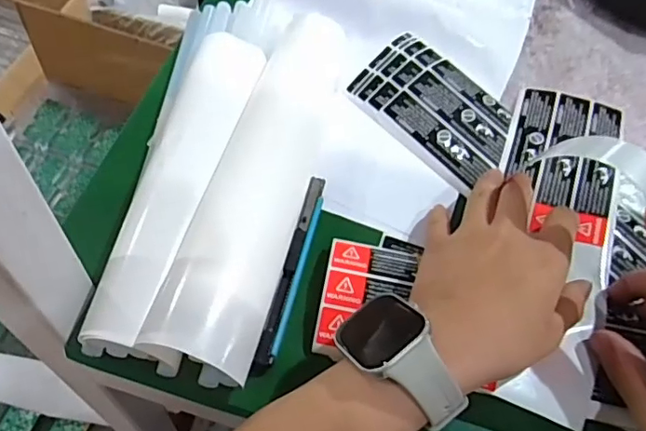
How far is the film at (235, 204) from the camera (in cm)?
36.2
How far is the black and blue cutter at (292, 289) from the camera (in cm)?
33.8
